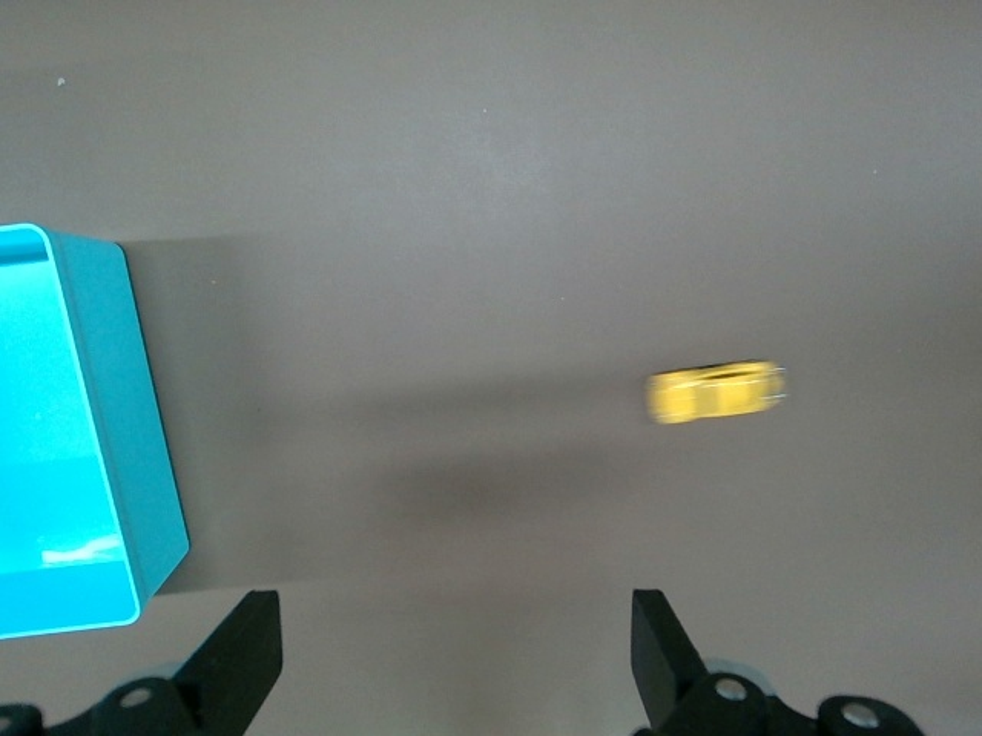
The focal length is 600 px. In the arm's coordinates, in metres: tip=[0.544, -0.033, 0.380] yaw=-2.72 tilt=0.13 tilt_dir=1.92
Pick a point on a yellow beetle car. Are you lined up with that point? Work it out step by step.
Yellow beetle car: pixel (744, 387)
Going straight down, the gripper lands at: (488, 351)
Error right in the picture ≈ 0.232 m
Error up in the picture ≈ -0.036 m
Picture right, in the arm's axes = (cos(yaw), sin(yaw)) = (cos(-2.72), sin(-2.72)) = (-0.912, -0.409)
Picture up, in the arm's axes = (-sin(yaw), cos(yaw)) = (0.409, -0.912)
Move = error right × picture right + error up × picture up = 0.232 × (-0.912, -0.409) + (-0.036) × (0.409, -0.912) = (-0.226, -0.062) m
Goal = tip + move = (0.544, -0.033) + (-0.226, -0.062) = (0.318, -0.095) m
Distance to move = √((-0.226)² + (-0.062)²) = 0.234 m
Lined up (within 0.02 m)? 0.234 ≥ 0.02, so no
